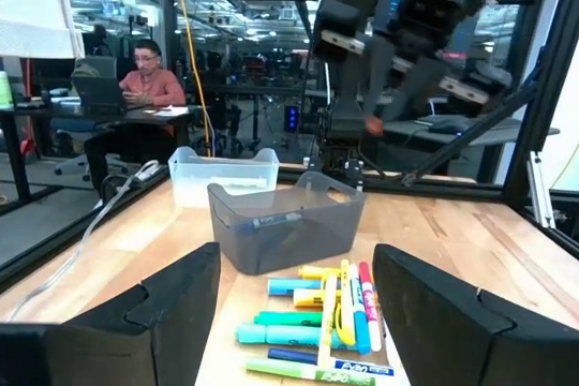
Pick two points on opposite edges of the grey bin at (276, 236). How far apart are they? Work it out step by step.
Actual size ≈ 19.8 cm
Edges: (213, 231), (360, 213)
Size in the image = √((360 − 213)² + (231 − 213)²) = 148 px
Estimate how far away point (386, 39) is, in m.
0.322
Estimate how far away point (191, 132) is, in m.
2.625
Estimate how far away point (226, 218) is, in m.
0.426
